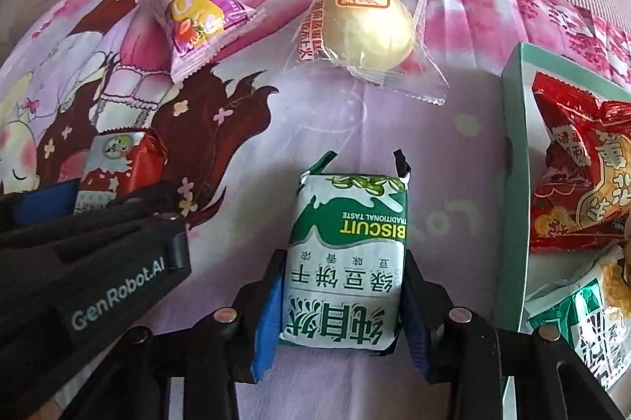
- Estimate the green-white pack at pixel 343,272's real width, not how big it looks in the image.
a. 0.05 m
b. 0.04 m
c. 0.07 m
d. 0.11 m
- b
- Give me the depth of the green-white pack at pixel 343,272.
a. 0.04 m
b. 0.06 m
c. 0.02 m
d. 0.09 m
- d
